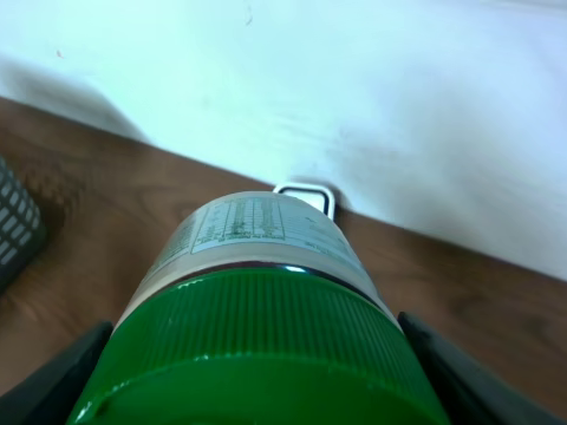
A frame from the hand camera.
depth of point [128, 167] Maybe 0.682 m.
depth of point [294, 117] Maybe 0.511 m.
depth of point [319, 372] Maybe 0.062 m.
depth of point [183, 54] Maybe 0.497 m.
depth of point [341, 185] Maybe 0.586 m.
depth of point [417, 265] Maybe 0.577 m.
